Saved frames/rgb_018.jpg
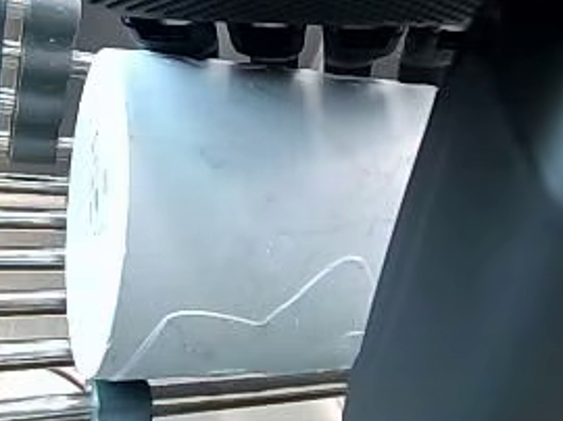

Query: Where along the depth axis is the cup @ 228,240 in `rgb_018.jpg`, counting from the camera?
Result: 0.090 meters.
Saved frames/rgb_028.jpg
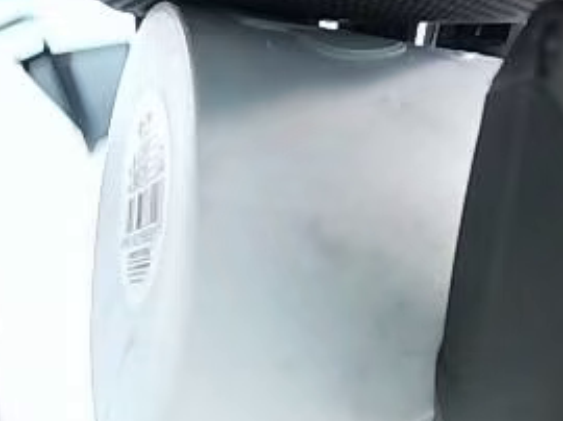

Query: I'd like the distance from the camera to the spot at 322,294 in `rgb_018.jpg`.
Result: 0.095 meters.
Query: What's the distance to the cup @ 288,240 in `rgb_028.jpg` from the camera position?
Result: 0.073 meters.
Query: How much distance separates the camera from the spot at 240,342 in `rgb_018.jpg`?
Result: 0.096 meters.
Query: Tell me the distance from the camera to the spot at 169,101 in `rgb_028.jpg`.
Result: 0.081 meters.
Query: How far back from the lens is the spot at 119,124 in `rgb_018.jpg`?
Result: 0.089 meters.
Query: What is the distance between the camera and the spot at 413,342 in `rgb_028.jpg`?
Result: 0.075 meters.
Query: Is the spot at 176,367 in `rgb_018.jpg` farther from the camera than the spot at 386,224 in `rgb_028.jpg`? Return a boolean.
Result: True
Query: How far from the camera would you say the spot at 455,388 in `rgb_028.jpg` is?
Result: 0.072 meters.
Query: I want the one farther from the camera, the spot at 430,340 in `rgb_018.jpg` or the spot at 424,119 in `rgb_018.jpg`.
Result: The spot at 424,119 in `rgb_018.jpg`.
